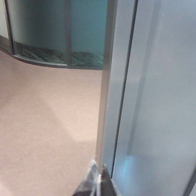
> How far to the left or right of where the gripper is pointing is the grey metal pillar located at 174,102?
4.7 in right
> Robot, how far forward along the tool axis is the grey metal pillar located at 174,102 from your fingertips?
9.6 in
